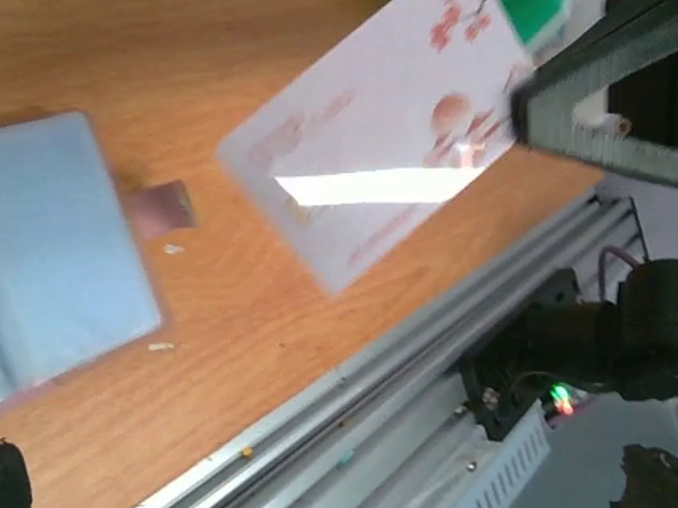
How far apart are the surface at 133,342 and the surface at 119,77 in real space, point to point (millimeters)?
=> 120 mm
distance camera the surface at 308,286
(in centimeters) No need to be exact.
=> 35 cm
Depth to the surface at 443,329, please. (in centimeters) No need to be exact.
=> 44 cm
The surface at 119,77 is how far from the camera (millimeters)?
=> 282 mm
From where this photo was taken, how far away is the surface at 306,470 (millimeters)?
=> 335 mm
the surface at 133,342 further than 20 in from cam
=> no
